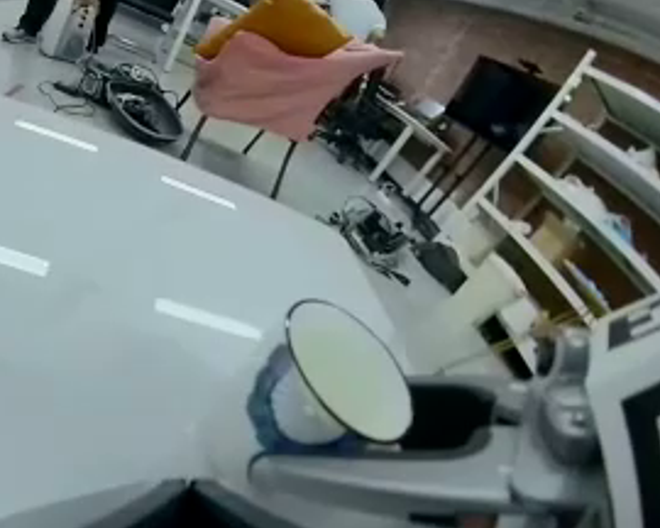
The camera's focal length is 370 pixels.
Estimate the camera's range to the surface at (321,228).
56.5 centimetres
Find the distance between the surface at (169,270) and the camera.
27.7 centimetres
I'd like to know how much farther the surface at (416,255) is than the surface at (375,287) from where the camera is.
94.9 centimetres
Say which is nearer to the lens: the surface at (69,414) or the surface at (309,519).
The surface at (69,414)
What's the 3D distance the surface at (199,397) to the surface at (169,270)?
11.5 centimetres
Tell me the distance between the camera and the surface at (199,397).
20.9 centimetres
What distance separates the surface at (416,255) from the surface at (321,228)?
230.6 centimetres
